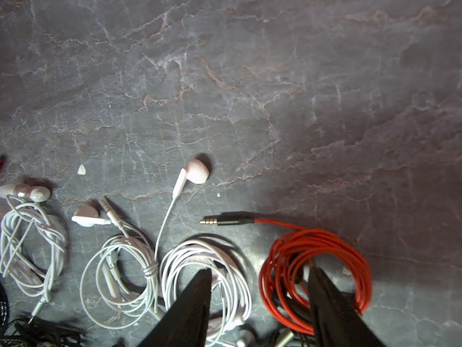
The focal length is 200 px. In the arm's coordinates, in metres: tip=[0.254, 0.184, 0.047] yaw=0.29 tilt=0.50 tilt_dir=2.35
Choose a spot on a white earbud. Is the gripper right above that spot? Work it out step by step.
White earbud: at (194, 172)
Spot straight below the gripper: (267, 259)
Offset right in the picture ≈ -0.052 m
Offset up in the picture ≈ 0.048 m
Picture right, in the arm's axes = (cos(yaw), sin(yaw)) = (cos(0.29), sin(0.29)) = (0.958, 0.286)
Picture up, in the arm's axes = (-sin(yaw), cos(yaw)) = (-0.286, 0.958)
Move = offset right × picture right + offset up × picture up = -0.052 × (0.958, 0.286) + 0.048 × (-0.286, 0.958) = (-0.064, 0.031) m
Goal = tip + move = (0.254, 0.184) + (-0.064, 0.031) = (0.190, 0.215) m
Length of the move = √((-0.064)² + 0.031²) = 0.071 m
Lined up (within 0.02 m)? 0.071 ≥ 0.02, so no
